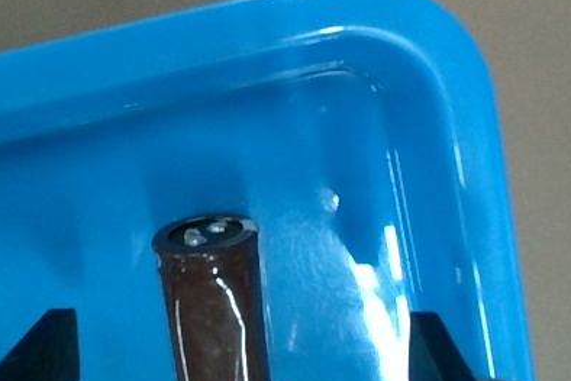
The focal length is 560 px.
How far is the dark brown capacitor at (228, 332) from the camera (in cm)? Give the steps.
Actual size: about 2.6 cm
Opposite edges: (171, 340), (266, 327)
Size in pixels = sqrt((266 - 171)^2 + (340 - 327)^2) = 96 px
Depth = focal length * actual size / size in pixels = 560 * 2.6 / 96 = 15.2 cm
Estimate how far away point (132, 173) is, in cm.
16.8
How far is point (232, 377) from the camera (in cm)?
15.2
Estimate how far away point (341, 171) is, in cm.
17.0
